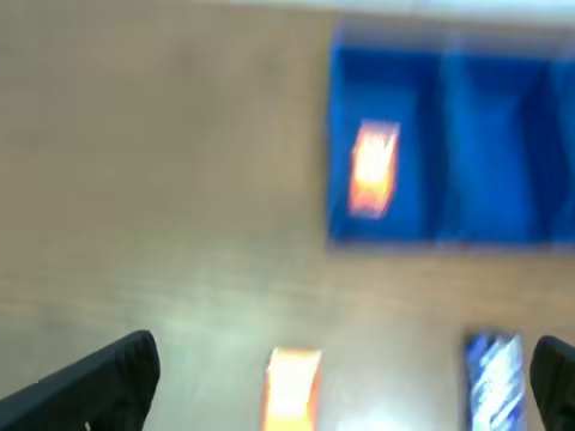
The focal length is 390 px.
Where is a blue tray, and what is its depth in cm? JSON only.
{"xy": [543, 159], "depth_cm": 33.7}
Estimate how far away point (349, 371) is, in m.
0.317
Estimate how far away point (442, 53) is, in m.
0.334
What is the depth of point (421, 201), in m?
0.362
